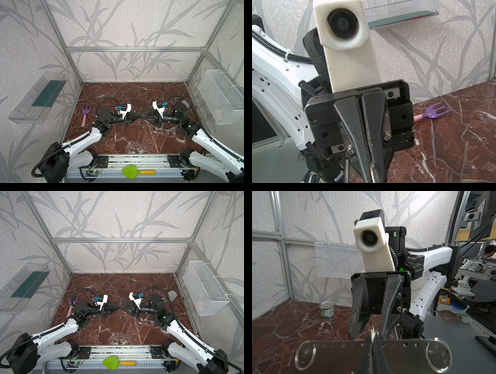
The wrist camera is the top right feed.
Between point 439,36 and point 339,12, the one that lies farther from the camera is point 439,36.
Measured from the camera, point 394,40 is 69.9 cm away.
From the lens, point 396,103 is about 17.7 cm away.
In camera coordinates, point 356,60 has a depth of 15.9 cm.
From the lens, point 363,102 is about 14.4 cm away.
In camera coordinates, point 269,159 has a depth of 67.4 cm.
